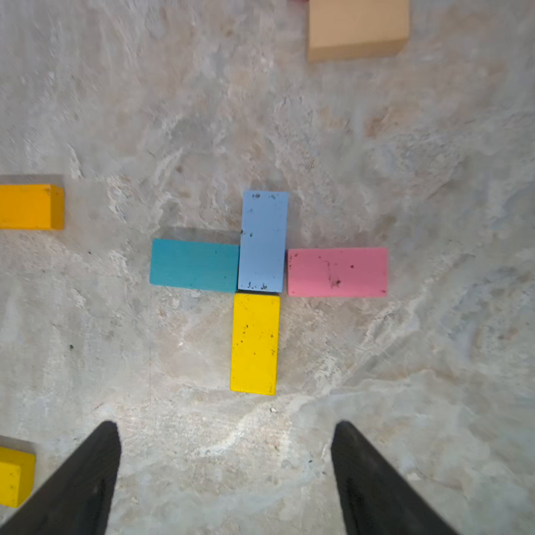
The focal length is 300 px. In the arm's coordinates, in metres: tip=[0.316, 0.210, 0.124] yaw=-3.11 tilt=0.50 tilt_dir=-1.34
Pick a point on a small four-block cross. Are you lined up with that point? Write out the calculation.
Small four-block cross: at (262, 241)
Where the gripper would land: (247, 355)
Gap right in the image ≈ 0.009 m
Gap up in the image ≈ 0.070 m
Image right, in the arm's axes = (cos(yaw), sin(yaw)) = (cos(-3.11), sin(-3.11)) = (-1.000, -0.032)
Image up, in the arm's axes = (-sin(yaw), cos(yaw)) = (0.032, -1.000)
Move = gap right × image right + gap up × image up = 0.009 × (-1.000, -0.032) + 0.070 × (0.032, -1.000) = (-0.007, -0.070) m
Goal = tip + move = (0.316, 0.210) + (-0.007, -0.070) = (0.309, 0.140) m
Distance to move = √((-0.007)² + (-0.070)²) = 0.070 m
Lined up (within 0.02 m)? 0.070 ≥ 0.02, so no
